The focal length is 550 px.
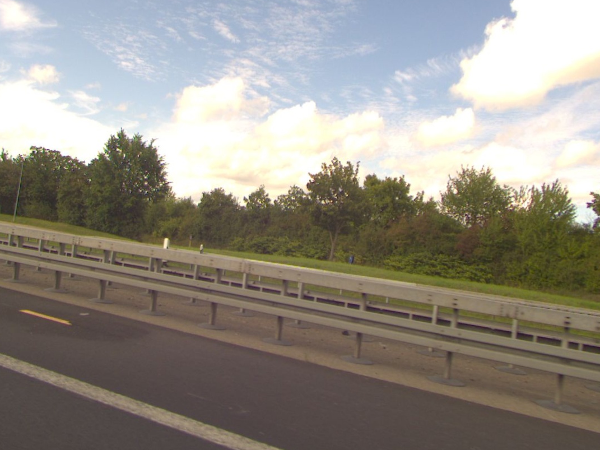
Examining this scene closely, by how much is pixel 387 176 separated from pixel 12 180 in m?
51.6

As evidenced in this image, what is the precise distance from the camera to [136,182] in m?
60.0

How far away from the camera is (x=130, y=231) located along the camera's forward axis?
6110 cm

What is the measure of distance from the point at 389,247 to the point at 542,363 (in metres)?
53.4

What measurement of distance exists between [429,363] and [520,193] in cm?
5021

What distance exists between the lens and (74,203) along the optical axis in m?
65.0

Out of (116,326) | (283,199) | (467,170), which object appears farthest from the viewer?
(283,199)

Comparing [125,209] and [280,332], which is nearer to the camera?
[280,332]

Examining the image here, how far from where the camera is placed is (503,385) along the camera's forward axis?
821 cm

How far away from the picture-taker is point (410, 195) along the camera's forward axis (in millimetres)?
65879

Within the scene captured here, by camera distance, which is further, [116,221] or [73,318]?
[116,221]

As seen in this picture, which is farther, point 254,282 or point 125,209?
point 125,209

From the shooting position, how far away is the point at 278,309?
850 cm

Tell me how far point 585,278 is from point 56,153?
64093mm

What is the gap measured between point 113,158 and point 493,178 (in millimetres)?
40987

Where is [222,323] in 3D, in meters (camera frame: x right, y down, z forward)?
(-1.44, 1.76, 10.15)

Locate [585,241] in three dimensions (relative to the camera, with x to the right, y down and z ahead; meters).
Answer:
(24.38, 1.39, 50.00)

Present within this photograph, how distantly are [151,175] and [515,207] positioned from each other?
37.9m

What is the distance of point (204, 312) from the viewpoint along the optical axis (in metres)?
11.2

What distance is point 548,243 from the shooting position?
49.2 m

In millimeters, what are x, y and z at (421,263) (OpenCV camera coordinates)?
(11843, 3617, 55604)

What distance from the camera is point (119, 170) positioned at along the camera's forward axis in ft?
200

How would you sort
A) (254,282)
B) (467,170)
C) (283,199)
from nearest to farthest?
(254,282) → (467,170) → (283,199)
